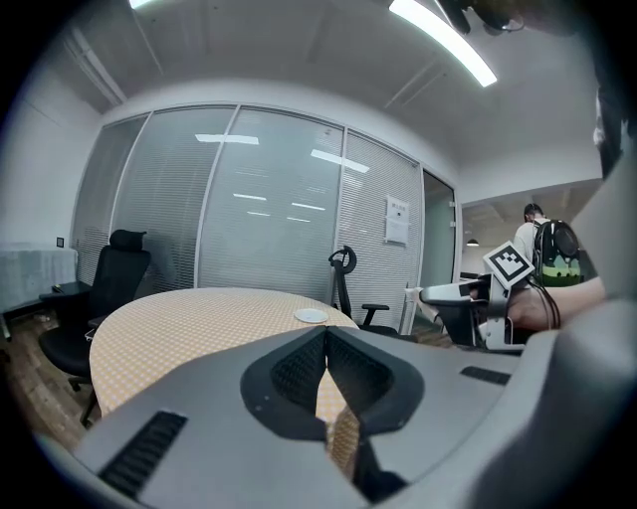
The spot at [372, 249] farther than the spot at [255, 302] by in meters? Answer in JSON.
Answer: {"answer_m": 0.64}
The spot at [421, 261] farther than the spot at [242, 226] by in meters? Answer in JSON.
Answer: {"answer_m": 0.49}
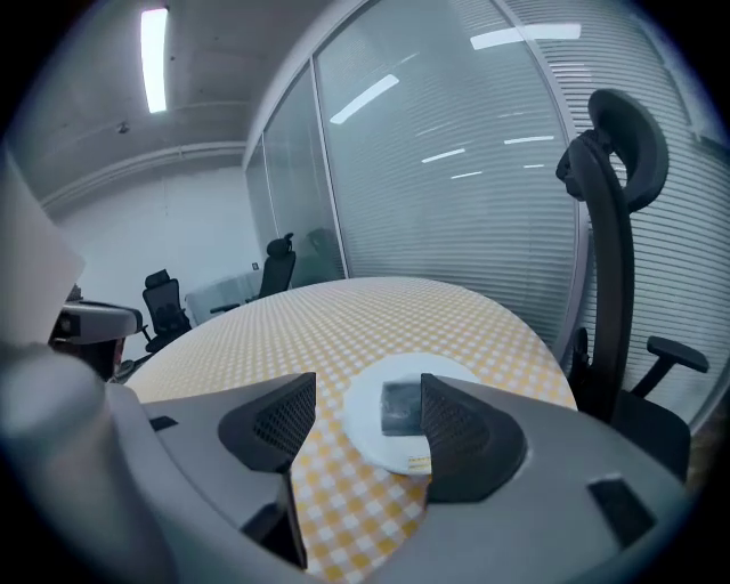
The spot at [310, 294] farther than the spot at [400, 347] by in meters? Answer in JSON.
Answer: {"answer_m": 0.39}
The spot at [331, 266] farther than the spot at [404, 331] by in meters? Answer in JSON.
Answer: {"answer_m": 0.88}
